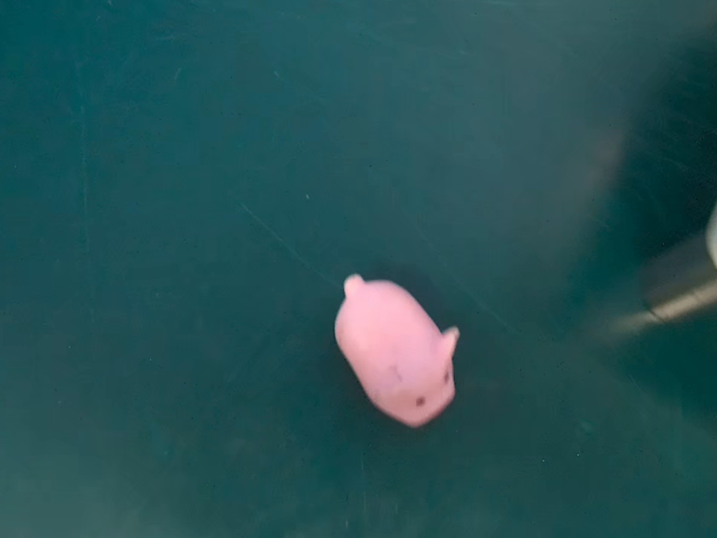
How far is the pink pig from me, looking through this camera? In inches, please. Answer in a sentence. Judging by eye, the pink pig is 6.2in from the camera.
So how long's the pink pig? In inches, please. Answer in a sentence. The estimate for the length of the pink pig is 1.8in.
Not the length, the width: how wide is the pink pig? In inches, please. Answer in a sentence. To grasp the pink pig, the gripper must open about 1.2in.
